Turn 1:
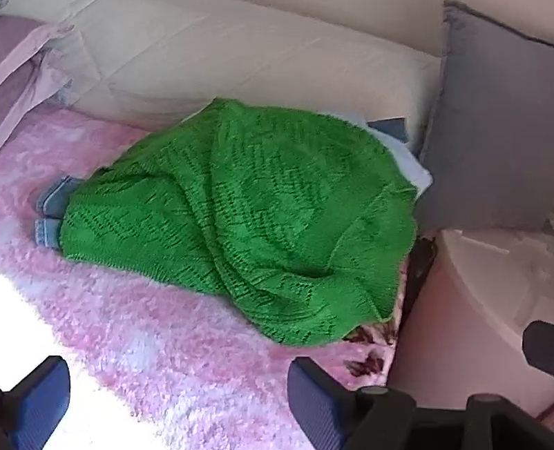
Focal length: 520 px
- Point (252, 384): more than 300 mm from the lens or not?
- yes
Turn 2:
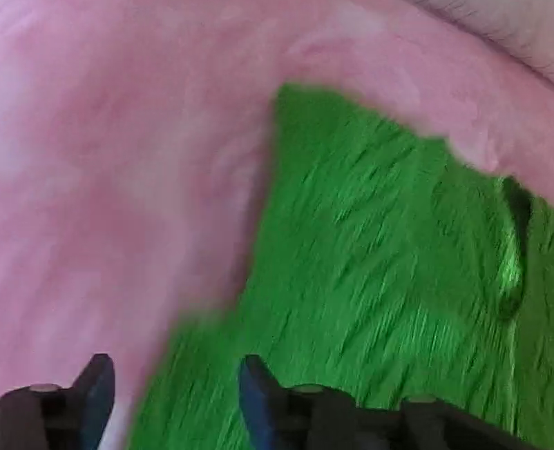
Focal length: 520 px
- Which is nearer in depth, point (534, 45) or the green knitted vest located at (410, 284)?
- the green knitted vest located at (410, 284)
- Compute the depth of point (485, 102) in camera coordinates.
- around 426 mm
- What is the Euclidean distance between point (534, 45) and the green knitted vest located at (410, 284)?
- around 437 mm
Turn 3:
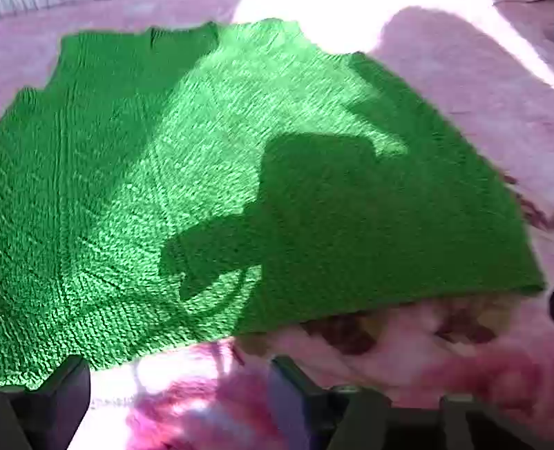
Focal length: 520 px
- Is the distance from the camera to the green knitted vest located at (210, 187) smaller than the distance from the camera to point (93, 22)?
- yes
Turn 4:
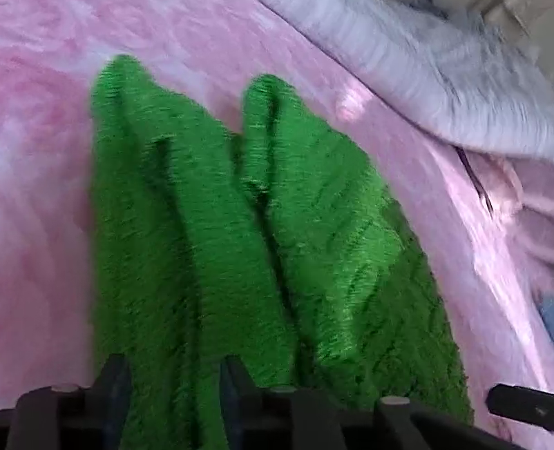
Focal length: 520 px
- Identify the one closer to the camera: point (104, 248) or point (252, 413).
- point (252, 413)
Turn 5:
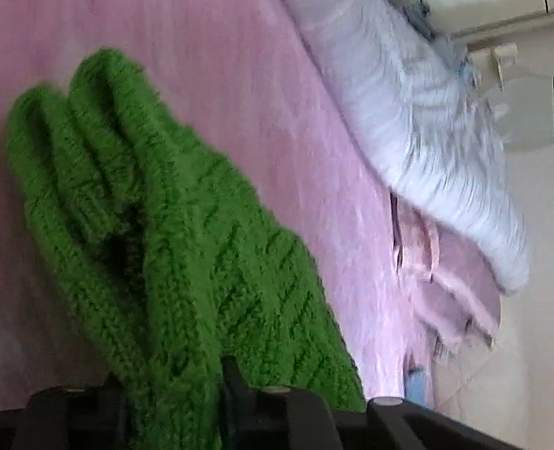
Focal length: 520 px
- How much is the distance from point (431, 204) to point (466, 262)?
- around 188 mm
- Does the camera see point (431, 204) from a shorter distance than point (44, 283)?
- no
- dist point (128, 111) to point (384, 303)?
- around 799 mm
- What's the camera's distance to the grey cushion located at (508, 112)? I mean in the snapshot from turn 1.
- around 835 mm
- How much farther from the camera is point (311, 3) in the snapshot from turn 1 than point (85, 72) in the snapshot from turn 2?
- 733 mm
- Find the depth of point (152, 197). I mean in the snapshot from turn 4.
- around 232 mm
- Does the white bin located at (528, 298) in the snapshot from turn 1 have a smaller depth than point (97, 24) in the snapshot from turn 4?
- no
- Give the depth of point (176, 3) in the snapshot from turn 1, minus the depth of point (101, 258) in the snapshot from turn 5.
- 766 mm
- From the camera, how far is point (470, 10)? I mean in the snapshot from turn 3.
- around 877 mm
